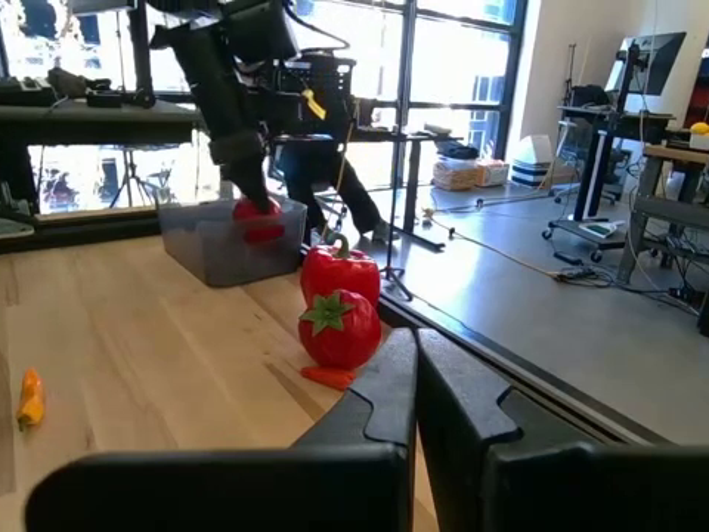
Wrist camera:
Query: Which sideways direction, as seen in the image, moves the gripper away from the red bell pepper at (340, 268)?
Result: Right.
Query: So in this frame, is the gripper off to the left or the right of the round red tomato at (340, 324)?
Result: Right.
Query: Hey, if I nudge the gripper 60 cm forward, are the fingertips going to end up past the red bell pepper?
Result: Yes.
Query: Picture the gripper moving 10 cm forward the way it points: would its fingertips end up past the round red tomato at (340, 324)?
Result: No.
